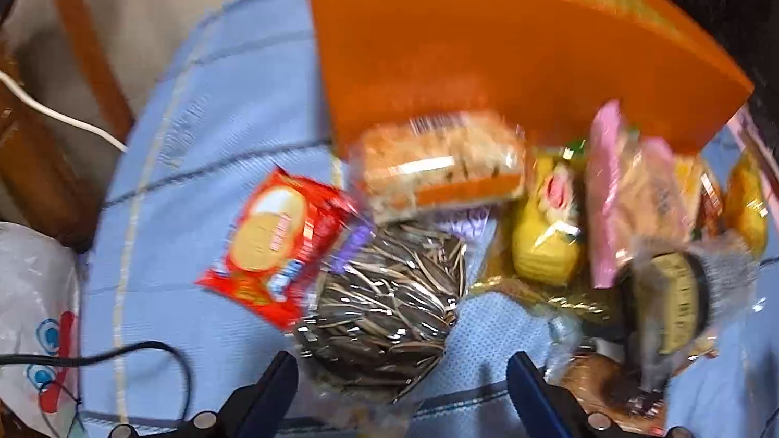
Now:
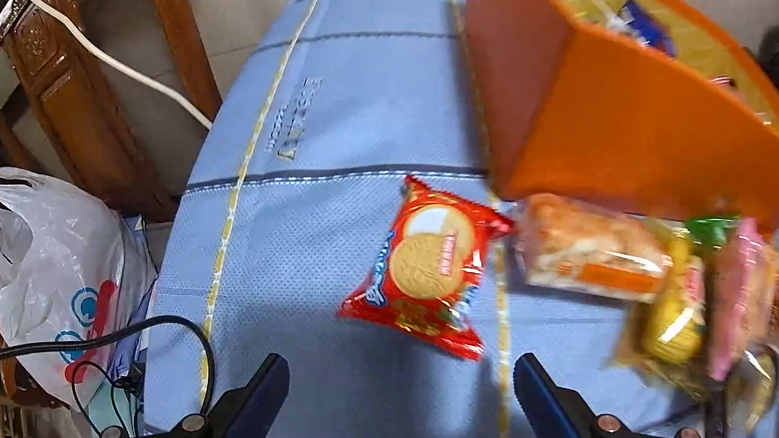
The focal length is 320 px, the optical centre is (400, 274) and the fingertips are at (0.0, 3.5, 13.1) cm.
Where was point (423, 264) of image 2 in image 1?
[260, 241]
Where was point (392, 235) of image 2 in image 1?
[240, 215]
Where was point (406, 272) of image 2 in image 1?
[245, 249]
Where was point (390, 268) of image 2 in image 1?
[234, 245]
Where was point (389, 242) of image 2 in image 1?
[237, 222]
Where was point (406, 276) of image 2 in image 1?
[245, 252]
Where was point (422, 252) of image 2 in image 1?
[261, 230]
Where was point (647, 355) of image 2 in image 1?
[516, 277]
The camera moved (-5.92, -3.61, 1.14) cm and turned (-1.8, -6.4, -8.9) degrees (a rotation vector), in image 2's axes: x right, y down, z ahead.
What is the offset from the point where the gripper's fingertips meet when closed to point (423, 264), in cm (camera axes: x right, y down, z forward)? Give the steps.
Match in image 1: (260, 241)
Lens distortion: too large to triangulate
Estimated depth ≈ 13.8 cm
Right of the camera = (x − centre x) × depth / focal length = (423 − 400) × 13.8 / 320 = 1.0 cm
Down from the camera = (y − centre y) × depth / focal length = (264 − 274) × 13.8 / 320 = -0.4 cm
From the fingertips = (right, down, depth) − fingertips = (1.0, -0.4, 13.8) − (0.0, 3.5, 13.1) = (1.0, -3.9, 0.7) cm
Between the fingers? no
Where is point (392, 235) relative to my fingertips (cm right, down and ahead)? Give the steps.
Match in image 1: (240, 215)
Lens distortion: too large to triangulate
Estimated depth ≈ 14.7 cm
Right of the camera = (x − centre x) × depth / focal length = (392 − 400) × 14.7 / 320 = -0.4 cm
Down from the camera = (y − centre y) × depth / focal length = (235 − 274) × 14.7 / 320 = -1.8 cm
From the fingertips = (right, down, depth) − fingertips = (-0.4, -1.8, 14.7) − (0.0, 3.5, 13.1) = (-0.4, -5.3, 1.6) cm
Between the fingers? no
